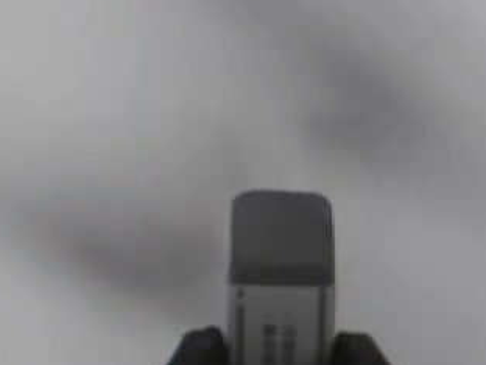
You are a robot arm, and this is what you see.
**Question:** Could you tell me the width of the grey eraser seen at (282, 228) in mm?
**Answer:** 15

